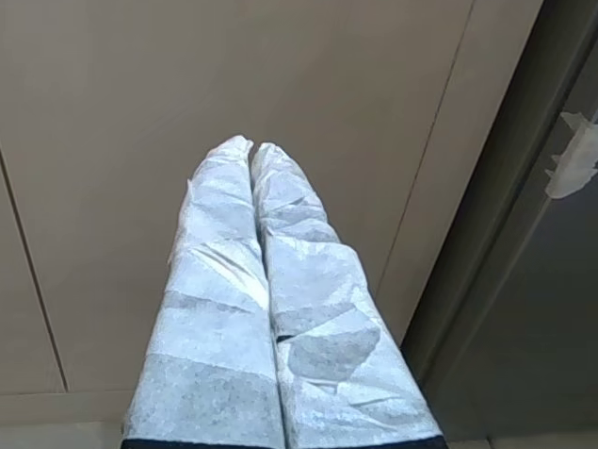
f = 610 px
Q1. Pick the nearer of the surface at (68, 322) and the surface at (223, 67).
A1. The surface at (223, 67)

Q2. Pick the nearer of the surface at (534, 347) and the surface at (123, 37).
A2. The surface at (123, 37)

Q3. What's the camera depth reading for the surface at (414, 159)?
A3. 70.7 centimeters

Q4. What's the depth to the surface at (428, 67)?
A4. 61.7 centimeters

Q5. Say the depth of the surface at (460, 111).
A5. 66.7 centimeters

